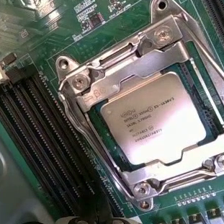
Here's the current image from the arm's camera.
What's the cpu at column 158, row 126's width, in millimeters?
around 43 mm
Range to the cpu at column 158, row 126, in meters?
around 0.144 m
